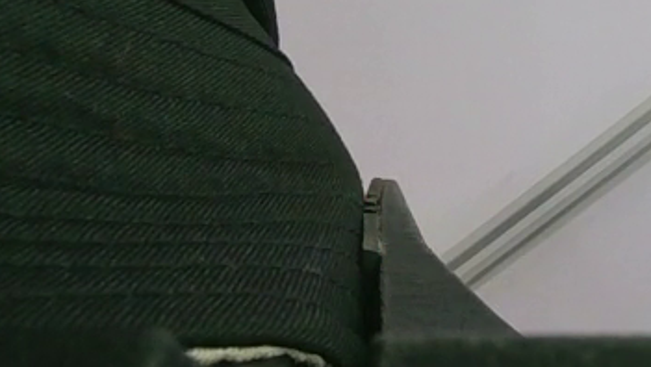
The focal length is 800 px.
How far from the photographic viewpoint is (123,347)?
0.04 meters

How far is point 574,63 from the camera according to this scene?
0.59 m

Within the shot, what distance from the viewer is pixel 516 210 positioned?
2.206ft

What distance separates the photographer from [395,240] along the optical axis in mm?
111

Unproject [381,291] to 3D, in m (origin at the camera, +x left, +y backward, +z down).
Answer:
(-0.007, -0.092, 0.012)

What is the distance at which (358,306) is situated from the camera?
0.09m

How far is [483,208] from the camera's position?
0.67m

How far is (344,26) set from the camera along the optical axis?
505 mm

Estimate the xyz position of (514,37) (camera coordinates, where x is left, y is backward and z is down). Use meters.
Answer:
(-0.136, -0.557, -0.105)

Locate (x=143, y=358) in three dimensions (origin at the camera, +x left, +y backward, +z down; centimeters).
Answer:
(0.8, -3.6, 0.7)

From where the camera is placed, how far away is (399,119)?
0.57m

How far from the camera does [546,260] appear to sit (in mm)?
664
